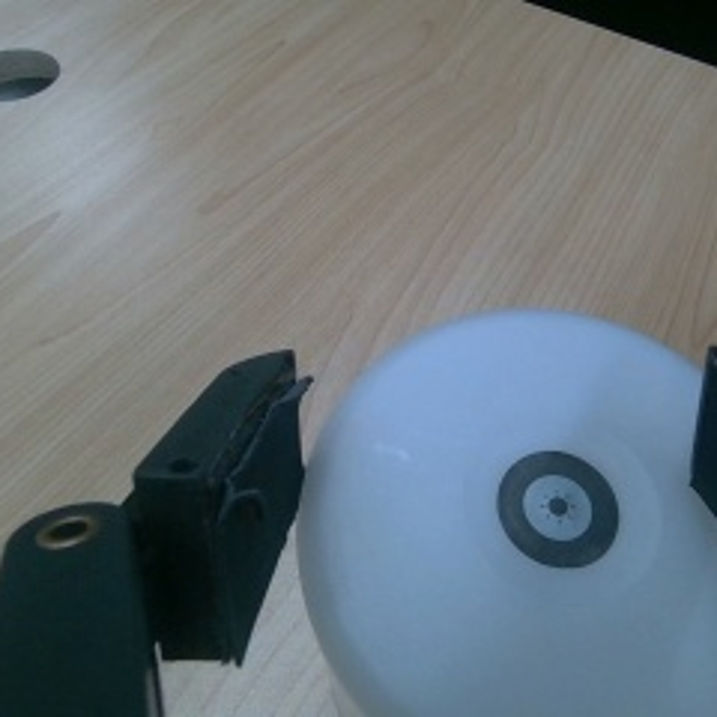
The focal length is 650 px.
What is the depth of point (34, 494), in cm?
21.8
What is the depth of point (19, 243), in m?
0.281
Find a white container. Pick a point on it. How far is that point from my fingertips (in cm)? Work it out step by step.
Where the fingertips would meet: pixel (485, 401), depth ≈ 11.4 cm
White container: pixel (533, 584), depth ≈ 8.2 cm
Forward = object depth − fingertip depth = 8.2 − 11.4 = -3.2 cm
Right of the fingertips ≈ 0.3 cm
Down from the fingertips ≈ 2.1 cm
Distance = √(forward² + right² + down²) = √((-3.2)² + 0.3² + 2.1²) = 3.8 cm
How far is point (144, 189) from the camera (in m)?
0.305
